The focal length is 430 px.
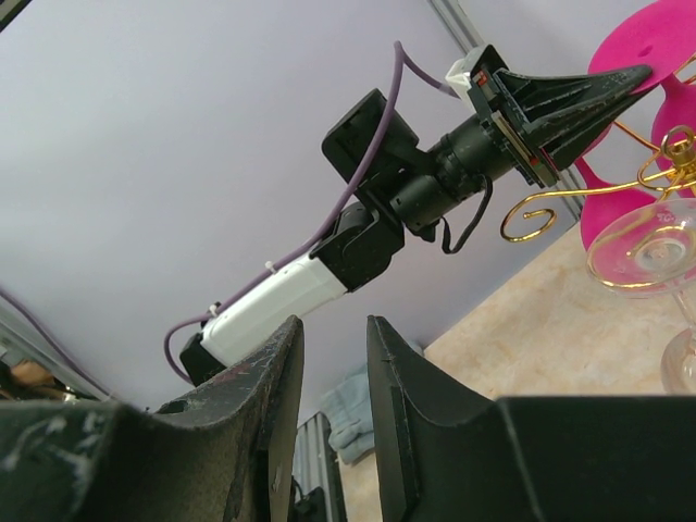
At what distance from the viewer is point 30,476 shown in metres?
0.030

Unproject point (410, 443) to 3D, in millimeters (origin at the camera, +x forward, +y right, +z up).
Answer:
(59, 9, -25)

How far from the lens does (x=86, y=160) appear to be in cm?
76.1

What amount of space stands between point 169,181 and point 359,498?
2.156 ft

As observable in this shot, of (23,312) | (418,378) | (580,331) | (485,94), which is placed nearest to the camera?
(418,378)

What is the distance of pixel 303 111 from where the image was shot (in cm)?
77.4

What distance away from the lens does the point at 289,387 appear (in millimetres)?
102

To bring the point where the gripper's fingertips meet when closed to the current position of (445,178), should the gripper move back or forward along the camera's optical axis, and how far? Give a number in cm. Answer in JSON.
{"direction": "forward", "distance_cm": 21.0}

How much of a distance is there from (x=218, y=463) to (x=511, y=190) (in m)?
0.919

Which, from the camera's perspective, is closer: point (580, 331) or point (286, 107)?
point (580, 331)

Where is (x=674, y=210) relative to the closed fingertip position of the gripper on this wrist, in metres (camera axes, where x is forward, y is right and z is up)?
(0.072, 0.175, 0.049)

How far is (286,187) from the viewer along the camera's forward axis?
0.815 m

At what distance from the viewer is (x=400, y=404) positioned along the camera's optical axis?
7.5 cm

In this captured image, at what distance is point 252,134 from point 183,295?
352mm

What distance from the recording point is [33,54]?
70.0 centimetres

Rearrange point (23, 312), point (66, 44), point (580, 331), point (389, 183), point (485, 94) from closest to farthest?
point (485, 94) → point (389, 183) → point (580, 331) → point (66, 44) → point (23, 312)

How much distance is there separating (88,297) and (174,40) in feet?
1.691

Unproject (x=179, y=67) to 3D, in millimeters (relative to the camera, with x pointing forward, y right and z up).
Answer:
(729, -290, 339)

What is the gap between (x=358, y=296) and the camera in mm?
922

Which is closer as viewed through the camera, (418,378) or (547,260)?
(418,378)

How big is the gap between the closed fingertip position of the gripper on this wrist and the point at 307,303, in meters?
0.287

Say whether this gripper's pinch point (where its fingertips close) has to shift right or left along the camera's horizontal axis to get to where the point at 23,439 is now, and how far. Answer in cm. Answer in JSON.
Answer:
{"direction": "left", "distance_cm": 2.1}

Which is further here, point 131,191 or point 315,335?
point 315,335

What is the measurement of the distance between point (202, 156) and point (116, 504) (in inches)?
32.24

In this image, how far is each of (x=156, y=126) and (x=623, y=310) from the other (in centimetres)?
82.3

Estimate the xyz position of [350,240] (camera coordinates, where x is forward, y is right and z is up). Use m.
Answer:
(0.390, 0.003, 0.022)

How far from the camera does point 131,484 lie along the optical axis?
1.29 inches
